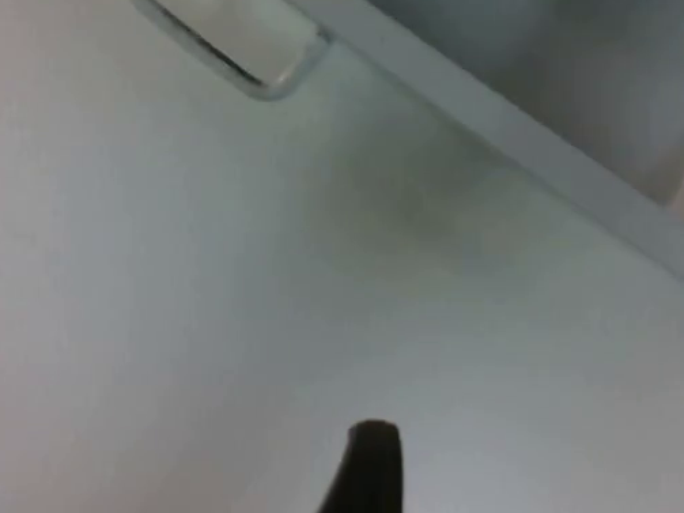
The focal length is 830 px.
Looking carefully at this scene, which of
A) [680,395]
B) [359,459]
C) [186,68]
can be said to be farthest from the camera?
[186,68]

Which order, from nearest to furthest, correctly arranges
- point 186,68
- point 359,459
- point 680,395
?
point 359,459 → point 680,395 → point 186,68

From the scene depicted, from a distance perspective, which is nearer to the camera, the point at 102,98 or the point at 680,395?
the point at 680,395

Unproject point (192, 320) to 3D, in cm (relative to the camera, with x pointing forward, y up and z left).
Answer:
(29.1, -2.2, 5.2)

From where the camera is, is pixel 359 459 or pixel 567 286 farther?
pixel 567 286

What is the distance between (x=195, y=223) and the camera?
0.955ft

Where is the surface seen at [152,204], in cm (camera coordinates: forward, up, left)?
(29.3, 1.8, 6.7)

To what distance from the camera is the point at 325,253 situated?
286 mm

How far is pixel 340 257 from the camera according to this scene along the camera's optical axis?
285 millimetres

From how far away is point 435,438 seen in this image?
0.280 metres

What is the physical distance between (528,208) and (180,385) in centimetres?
13.5

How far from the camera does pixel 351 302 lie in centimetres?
28.4

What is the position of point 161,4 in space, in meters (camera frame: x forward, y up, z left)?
(0.294, 0.088, 0.063)

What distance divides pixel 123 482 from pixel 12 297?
0.251 ft

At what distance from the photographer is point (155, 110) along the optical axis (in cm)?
29.3

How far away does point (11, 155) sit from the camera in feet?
0.982

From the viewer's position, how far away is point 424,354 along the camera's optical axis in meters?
0.281

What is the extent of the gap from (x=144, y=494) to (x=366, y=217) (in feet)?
0.407

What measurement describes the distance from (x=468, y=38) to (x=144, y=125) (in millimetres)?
116

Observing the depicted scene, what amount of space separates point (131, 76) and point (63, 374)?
108 millimetres

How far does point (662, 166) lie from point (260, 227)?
5.36 inches

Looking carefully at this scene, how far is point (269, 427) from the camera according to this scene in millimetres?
287
